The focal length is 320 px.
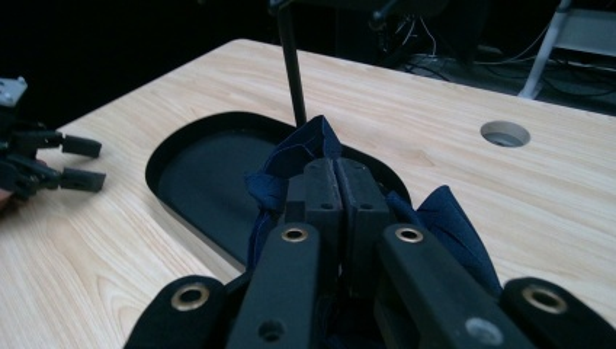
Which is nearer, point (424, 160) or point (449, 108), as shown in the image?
point (424, 160)

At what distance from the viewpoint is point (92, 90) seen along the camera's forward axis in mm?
894

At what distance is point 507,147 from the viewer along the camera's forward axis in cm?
34.5

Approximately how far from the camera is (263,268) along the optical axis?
61mm

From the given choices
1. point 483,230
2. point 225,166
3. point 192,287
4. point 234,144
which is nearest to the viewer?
point 192,287

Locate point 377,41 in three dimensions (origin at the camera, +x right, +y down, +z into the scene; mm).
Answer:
(346, -660, 1565)

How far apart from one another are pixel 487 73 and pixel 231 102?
5.366 feet

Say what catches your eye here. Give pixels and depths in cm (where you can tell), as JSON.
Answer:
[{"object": "tray", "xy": [193, 170], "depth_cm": 36.9}, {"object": "cloth", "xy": [452, 218]}]

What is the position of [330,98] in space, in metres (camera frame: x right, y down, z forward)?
(0.033, -0.109, 0.452)

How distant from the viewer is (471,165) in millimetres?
322

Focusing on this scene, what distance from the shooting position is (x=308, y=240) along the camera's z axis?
0.070 m

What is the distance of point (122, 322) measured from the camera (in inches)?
9.73

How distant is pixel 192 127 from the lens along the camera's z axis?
15.46 inches

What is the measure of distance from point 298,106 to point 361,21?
52.96 inches

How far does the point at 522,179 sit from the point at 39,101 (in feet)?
3.392

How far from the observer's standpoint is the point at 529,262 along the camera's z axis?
0.240 m

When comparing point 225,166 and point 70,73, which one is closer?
point 225,166

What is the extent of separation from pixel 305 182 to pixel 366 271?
0.102 feet
